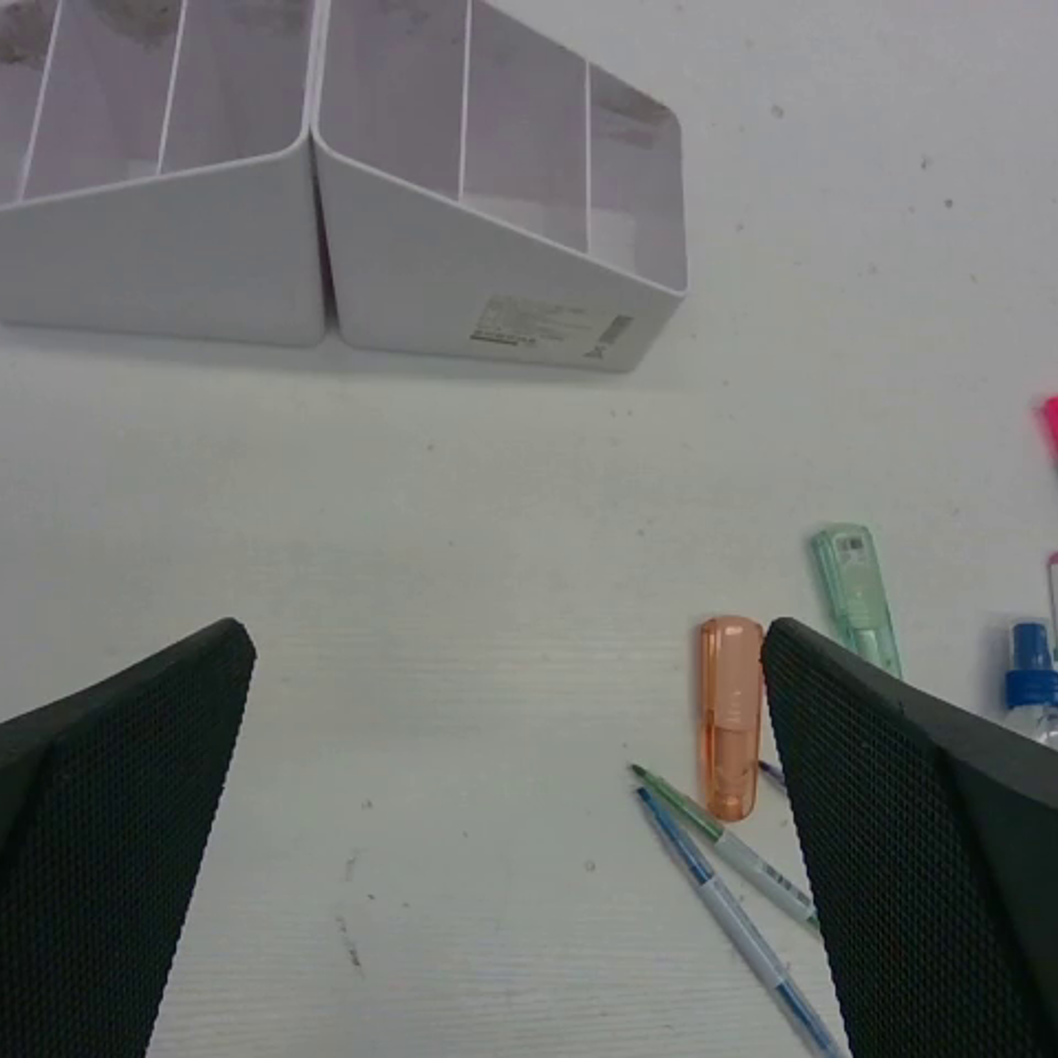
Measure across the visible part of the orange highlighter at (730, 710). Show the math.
Physical span ≈ 8.5 cm
Edges: (730, 616), (730, 821)
Span in pixels = 821 − 616 = 205 px
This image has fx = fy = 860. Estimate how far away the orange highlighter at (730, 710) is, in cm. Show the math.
Distance from the camera = focal length × physical span ÷ span in pixels = 860 × 8.5 ÷ 205 = 35.7 cm
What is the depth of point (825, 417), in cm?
42.2
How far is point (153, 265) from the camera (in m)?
0.32
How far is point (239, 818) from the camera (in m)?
0.33
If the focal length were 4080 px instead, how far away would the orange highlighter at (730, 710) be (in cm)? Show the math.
Distance from the camera = focal length × physical span ÷ span in pixels = 4080 × 8.5 ÷ 205 = 169.2 cm
